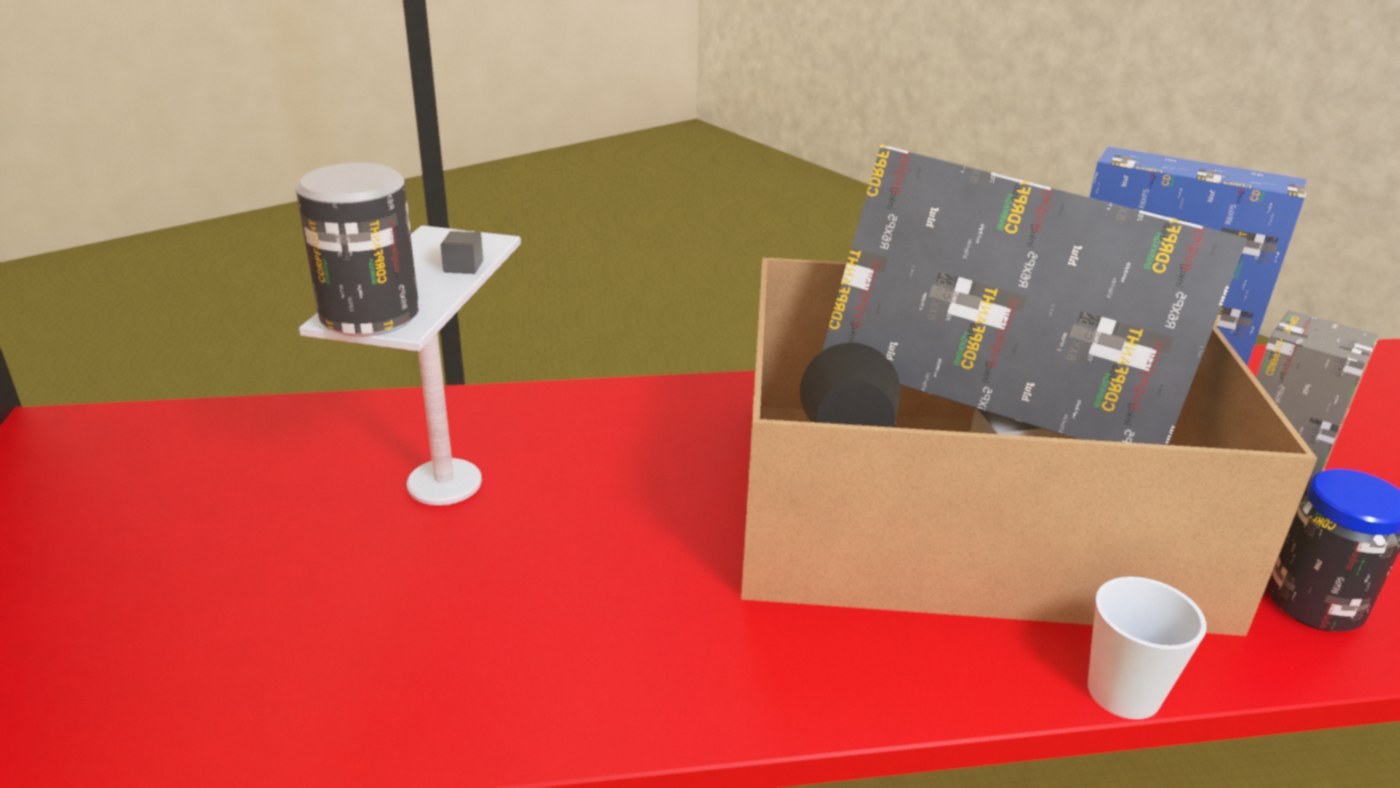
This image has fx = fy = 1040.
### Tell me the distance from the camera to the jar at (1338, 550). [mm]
Maybe 794 millimeters.

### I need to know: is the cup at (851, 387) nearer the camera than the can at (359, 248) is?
No.

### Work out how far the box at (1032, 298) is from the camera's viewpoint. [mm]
895 millimeters from the camera.

